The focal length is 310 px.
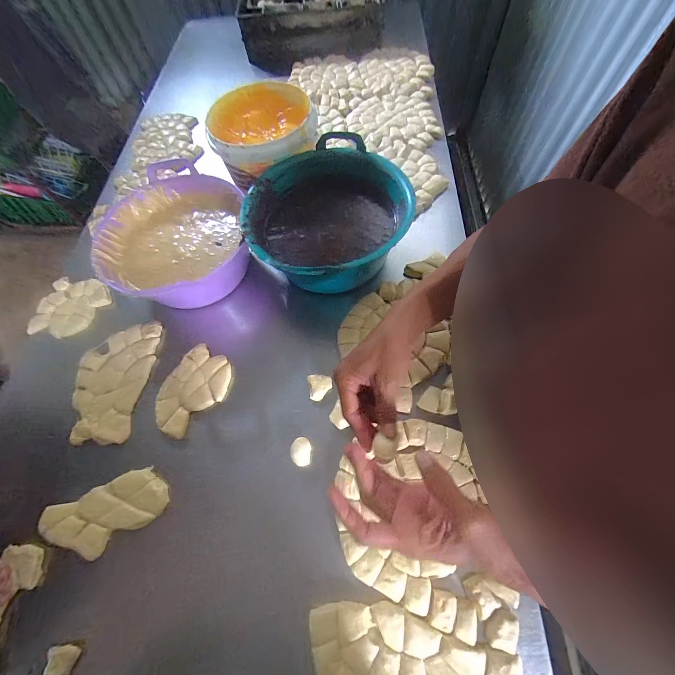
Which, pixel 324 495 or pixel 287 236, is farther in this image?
pixel 287 236

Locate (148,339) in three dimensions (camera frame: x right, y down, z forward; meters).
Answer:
(-0.361, 0.004, 0.582)

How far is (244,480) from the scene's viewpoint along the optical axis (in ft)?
1.62

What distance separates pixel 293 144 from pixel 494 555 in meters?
0.69

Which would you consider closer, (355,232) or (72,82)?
(355,232)

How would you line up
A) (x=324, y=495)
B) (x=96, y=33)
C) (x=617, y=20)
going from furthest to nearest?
(x=96, y=33) → (x=617, y=20) → (x=324, y=495)

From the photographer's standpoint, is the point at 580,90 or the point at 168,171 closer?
the point at 168,171

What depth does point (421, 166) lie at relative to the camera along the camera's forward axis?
2.406ft

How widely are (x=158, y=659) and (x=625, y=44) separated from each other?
5.531ft

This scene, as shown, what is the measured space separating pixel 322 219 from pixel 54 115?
1.36m

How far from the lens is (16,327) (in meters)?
1.70

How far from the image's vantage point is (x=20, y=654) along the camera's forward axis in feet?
1.37

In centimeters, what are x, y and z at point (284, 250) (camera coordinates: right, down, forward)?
(-9.7, -15.9, 55.4)

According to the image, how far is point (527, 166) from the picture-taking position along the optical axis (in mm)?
1302

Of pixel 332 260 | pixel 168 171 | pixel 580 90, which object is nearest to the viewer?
pixel 332 260

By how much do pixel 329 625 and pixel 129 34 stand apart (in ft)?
7.87

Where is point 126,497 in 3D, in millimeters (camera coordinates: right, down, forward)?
(-327, 248, 472)

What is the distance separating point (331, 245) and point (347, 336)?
0.18 meters

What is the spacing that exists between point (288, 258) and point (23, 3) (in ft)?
4.43

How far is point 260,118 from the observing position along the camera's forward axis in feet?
2.21

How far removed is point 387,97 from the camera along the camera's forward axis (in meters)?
0.86

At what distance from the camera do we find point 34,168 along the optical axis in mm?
1721

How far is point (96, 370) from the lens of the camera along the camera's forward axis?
56.6 cm
